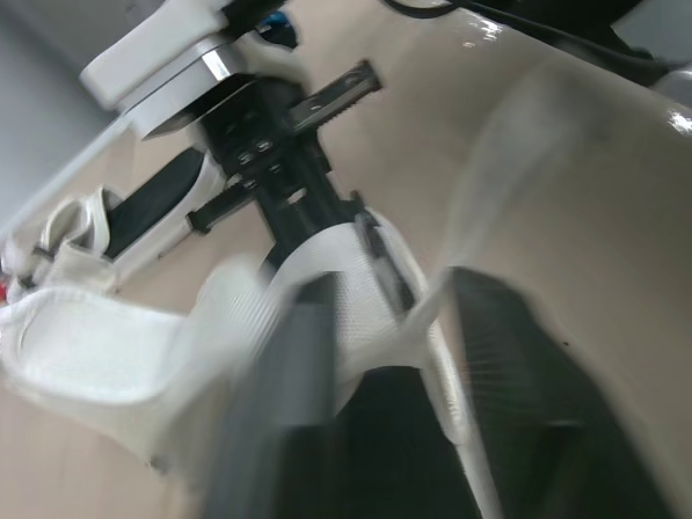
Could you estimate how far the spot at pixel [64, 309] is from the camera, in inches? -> 7.6 in.
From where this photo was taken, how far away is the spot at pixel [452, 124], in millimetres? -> 268 mm.
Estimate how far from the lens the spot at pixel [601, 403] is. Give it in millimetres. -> 63 mm.
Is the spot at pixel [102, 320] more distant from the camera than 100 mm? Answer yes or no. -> Yes.
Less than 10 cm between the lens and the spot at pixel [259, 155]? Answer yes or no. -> No.
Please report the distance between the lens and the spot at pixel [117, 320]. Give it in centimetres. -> 19.8 cm.
